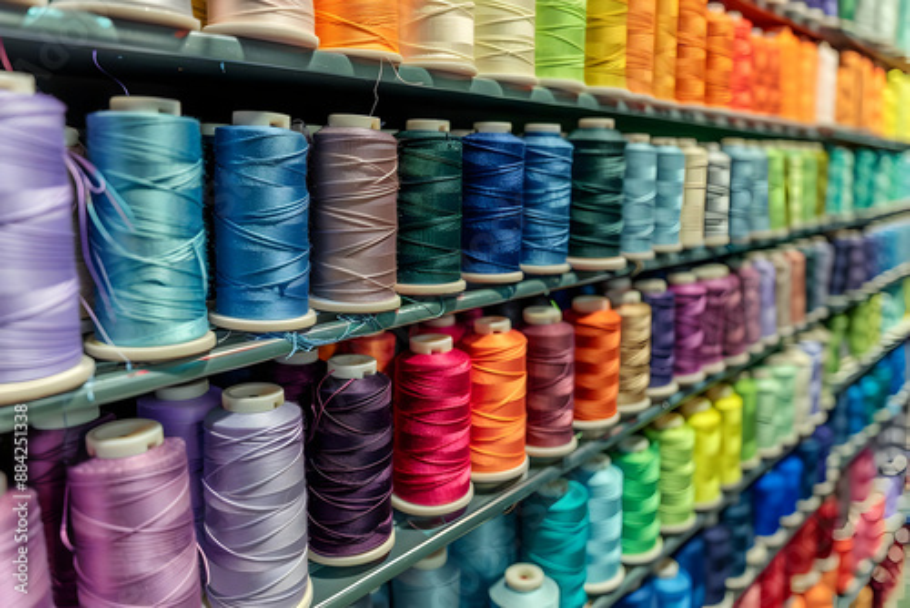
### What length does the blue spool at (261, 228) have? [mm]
Approx. 105 millimetres.

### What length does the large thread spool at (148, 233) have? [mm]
Approx. 125 millimetres.

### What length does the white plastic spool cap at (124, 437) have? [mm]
Approx. 37 millimetres.

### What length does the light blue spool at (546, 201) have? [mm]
Approx. 105 millimetres.

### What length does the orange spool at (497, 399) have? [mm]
Approx. 112 millimetres.

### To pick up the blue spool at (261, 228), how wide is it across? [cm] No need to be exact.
Approx. 5 centimetres.

